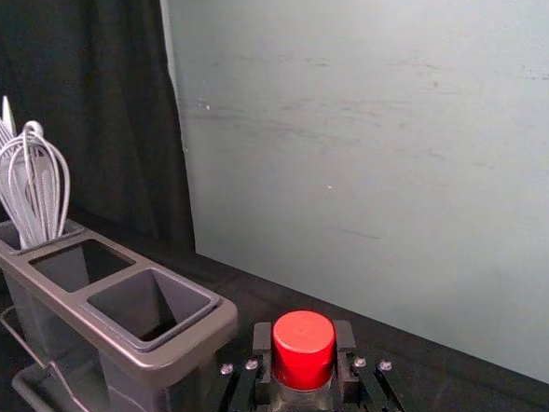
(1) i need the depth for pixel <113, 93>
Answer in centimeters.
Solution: That's 84.8 cm.
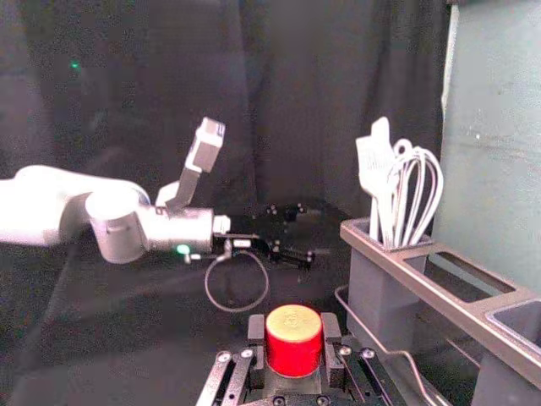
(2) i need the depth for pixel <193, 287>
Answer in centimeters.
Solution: That's 51.4 cm.
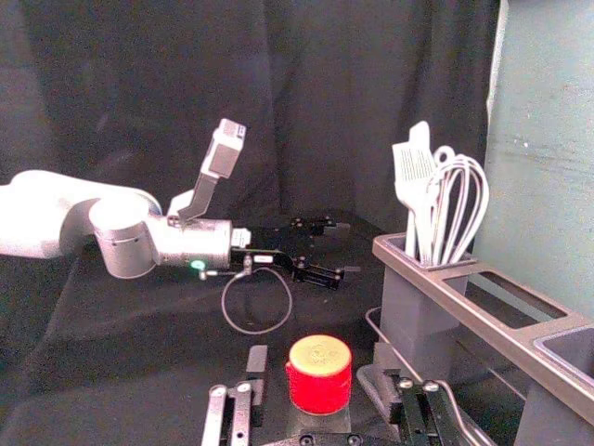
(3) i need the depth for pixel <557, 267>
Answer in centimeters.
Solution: That's 75.0 cm.
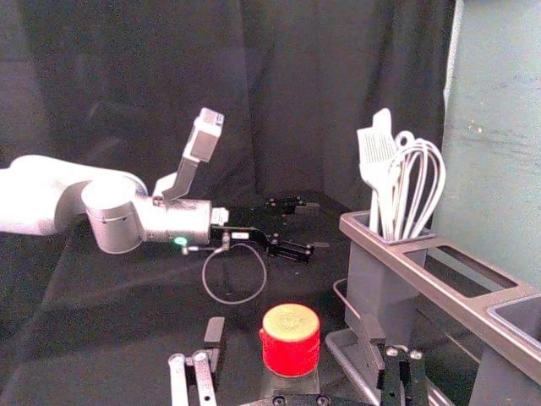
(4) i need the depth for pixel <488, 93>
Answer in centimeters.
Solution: That's 74.5 cm.
